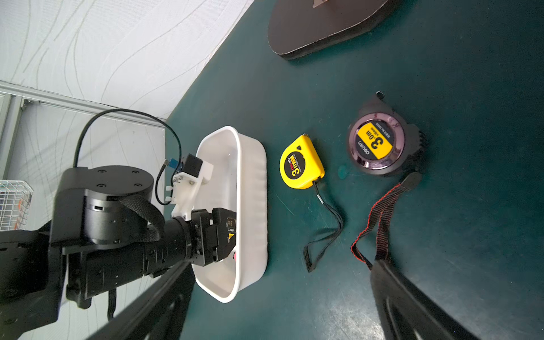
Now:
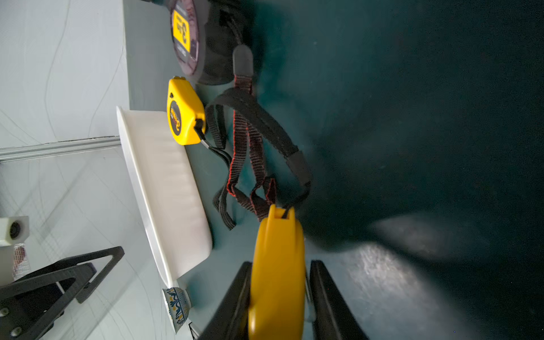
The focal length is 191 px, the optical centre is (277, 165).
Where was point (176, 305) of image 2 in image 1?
hidden
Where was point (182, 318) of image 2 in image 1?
hidden
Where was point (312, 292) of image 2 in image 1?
moved
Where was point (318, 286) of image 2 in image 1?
on the gripper
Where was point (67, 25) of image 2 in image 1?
[175, 24]
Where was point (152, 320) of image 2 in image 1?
hidden
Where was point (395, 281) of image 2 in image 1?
out of view
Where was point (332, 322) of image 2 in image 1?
on the gripper
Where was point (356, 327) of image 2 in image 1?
on the gripper
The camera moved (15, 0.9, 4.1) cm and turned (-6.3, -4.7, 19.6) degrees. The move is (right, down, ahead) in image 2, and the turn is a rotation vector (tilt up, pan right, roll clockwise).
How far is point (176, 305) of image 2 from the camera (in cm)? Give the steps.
Match in image 1: hidden, so can't triangulate
Depth by eye ~ 53.9 cm
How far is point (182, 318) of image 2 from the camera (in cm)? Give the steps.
Match in image 1: hidden, so can't triangulate
Depth by eye ~ 54.7 cm
